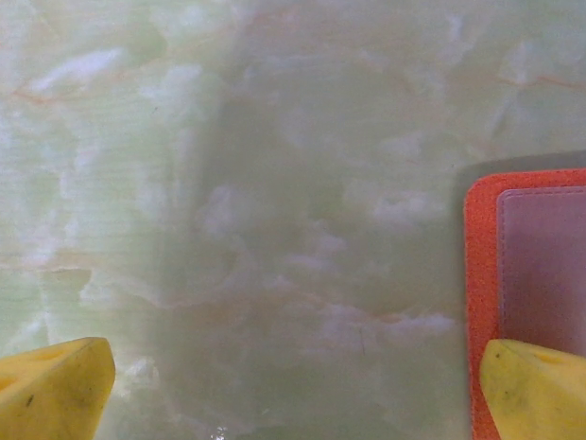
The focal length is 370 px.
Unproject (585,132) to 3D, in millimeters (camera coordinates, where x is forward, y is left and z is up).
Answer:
(98, -78, 23)

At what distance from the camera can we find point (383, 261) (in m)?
0.101

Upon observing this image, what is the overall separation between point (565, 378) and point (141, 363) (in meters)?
0.102

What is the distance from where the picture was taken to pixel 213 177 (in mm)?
106

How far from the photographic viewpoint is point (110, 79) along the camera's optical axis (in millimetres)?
111

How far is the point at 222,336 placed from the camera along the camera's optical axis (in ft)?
0.340

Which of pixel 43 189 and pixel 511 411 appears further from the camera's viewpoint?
pixel 43 189

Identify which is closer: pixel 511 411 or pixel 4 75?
pixel 511 411

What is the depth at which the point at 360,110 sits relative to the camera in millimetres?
104

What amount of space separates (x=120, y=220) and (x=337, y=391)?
0.257ft

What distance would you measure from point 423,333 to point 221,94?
0.087 m

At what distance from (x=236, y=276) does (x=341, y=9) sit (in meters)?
0.082

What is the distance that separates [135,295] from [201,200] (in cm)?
3.3

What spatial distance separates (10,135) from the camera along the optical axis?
11.3cm

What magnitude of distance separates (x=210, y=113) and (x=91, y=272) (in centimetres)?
5.8

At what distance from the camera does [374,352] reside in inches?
3.92

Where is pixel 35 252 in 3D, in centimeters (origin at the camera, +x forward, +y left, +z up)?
(11.0, 7.7, -1.0)

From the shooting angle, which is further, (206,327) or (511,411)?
(206,327)

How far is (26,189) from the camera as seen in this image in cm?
11.1

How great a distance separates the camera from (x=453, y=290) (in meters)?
0.099

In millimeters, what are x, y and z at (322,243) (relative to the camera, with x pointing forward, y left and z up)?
(103, -8, -7)
